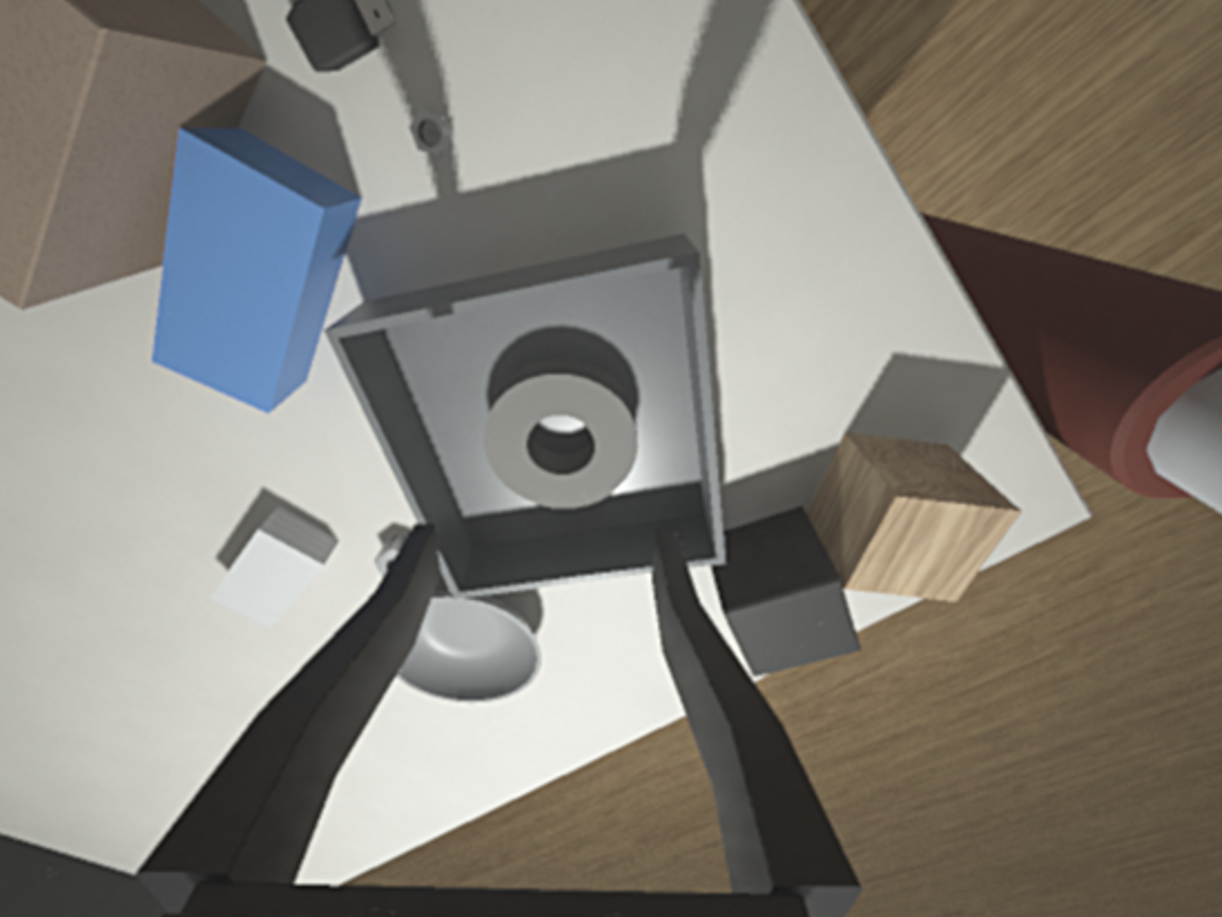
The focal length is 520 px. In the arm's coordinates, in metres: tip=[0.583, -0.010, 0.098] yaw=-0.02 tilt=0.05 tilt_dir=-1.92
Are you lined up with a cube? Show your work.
Cube: at (783, 594)
Going straight down, the gripper lands at: (564, 411)
Error right in the picture ≈ 0.106 m
Error up in the picture ≈ -0.063 m
Picture right, in the arm's axes = (cos(yaw), sin(yaw)) = (cos(-0.02), sin(-0.02)) = (1.000, -0.020)
Picture up, in the arm's axes = (-sin(yaw), cos(yaw)) = (0.020, 1.000)
Move = error right × picture right + error up × picture up = 0.106 × (1.000, -0.020) + (-0.063) × (0.020, 1.000) = (0.105, -0.065) m
New position = tip + move = (0.583, -0.010) + (0.105, -0.065) = (0.688, -0.075) m
Length of the move = √(0.105² + (-0.065)²) = 0.123 m
Lined up (within 0.02 m)? 0.123 ≥ 0.02, so no
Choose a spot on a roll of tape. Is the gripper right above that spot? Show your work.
Roll of tape: at (556, 469)
Going straight down, the gripper lands at: (564, 411)
Error right in the picture ≈ -0.003 m
Error up in the picture ≈ -0.023 m
Picture right, in the arm's axes = (cos(yaw), sin(yaw)) = (cos(-0.02), sin(-0.02)) = (1.000, -0.020)
Picture up, in the arm's axes = (-sin(yaw), cos(yaw)) = (0.020, 1.000)
Move = error right × picture right + error up × picture up = -0.003 × (1.000, -0.020) + (-0.023) × (0.020, 1.000) = (-0.003, -0.023) m
New position = tip + move = (0.583, -0.010) + (-0.003, -0.023) = (0.580, -0.033) m
Length of the move = √((-0.003)² + (-0.023)²) = 0.023 m
Lined up (within 0.02 m)? 0.023 ≥ 0.02, so no
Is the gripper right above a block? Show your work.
Block: at (248, 266)
Going straight down, the gripper lands at: (564, 411)
Error right in the picture ≈ -0.112 m
Error up in the picture ≈ 0.070 m
Picture right, in the arm's axes = (cos(yaw), sin(yaw)) = (cos(-0.02), sin(-0.02)) = (1.000, -0.020)
Picture up, in the arm's axes = (-sin(yaw), cos(yaw)) = (0.020, 1.000)
Move = error right × picture right + error up × picture up = -0.112 × (1.000, -0.020) + 0.070 × (0.020, 1.000) = (-0.111, 0.072) m
New position = tip + move = (0.583, -0.010) + (-0.111, 0.072) = (0.472, 0.062) m
Length of the move = √((-0.111)² + 0.072²) = 0.132 m
Lined up (within 0.02 m)? 0.132 ≥ 0.02, so no
